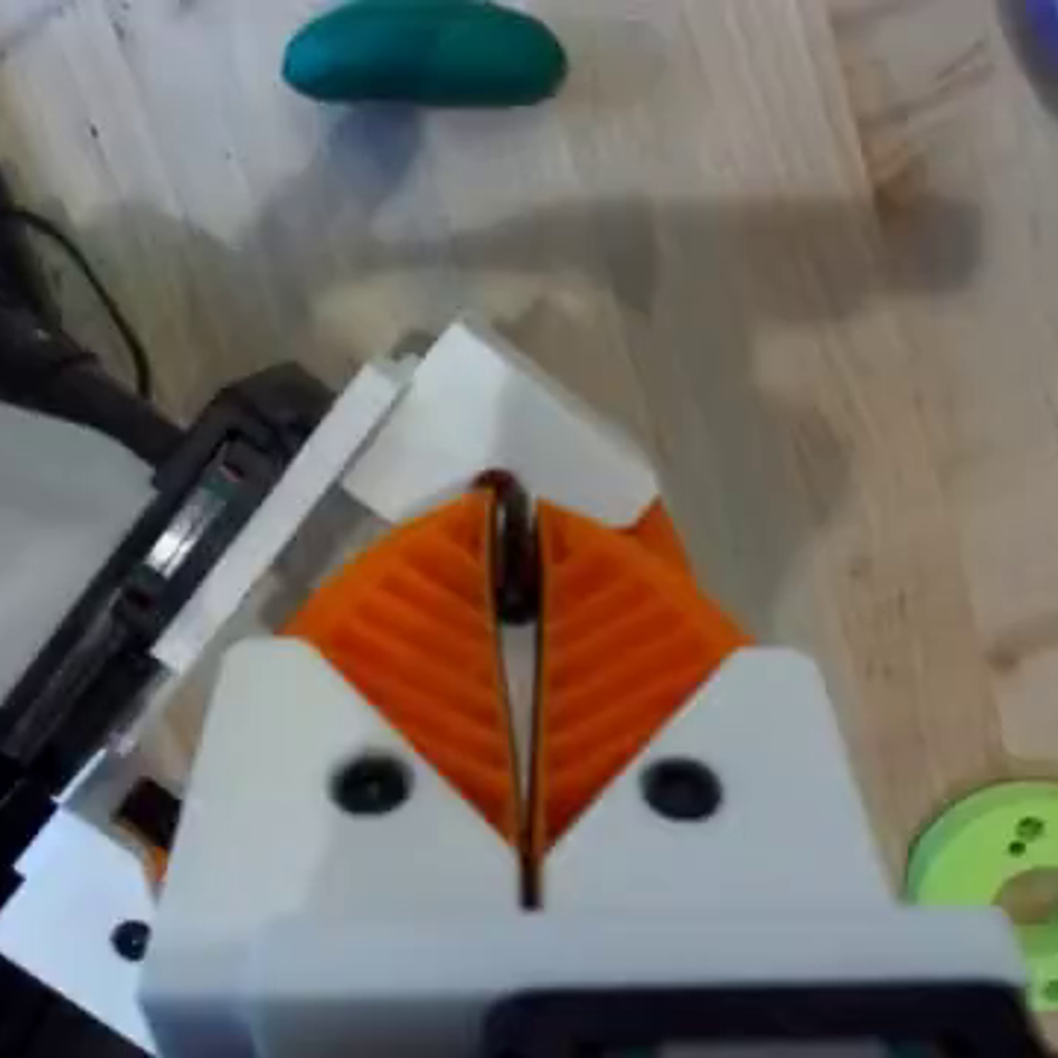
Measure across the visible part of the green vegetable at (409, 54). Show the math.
Physical size: about 9.1 cm
Opposite edges: (283, 54), (565, 54)
Apparent size = 565 - 283 = 282 px
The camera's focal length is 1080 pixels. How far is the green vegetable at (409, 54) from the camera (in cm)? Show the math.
Depth = focal length * physical size / apparent size = 1080 * 9.1 / 282 = 34.9 cm
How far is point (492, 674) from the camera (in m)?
0.165
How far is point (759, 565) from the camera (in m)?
0.394
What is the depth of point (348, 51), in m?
0.341
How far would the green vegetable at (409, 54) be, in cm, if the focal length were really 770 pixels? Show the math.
Depth = focal length * physical size / apparent size = 770 * 9.1 / 282 = 24.8 cm
